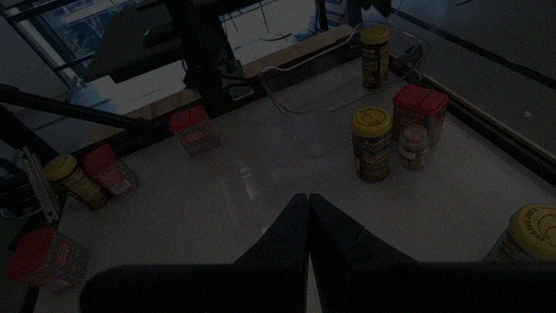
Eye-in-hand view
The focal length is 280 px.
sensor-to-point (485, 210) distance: 35.4 cm
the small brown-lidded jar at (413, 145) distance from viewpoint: 38.7 cm
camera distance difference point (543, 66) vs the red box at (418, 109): 131.9 cm
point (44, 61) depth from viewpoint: 278.5 cm
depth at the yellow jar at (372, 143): 36.0 cm
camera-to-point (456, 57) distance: 196.5 cm
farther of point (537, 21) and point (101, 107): point (101, 107)
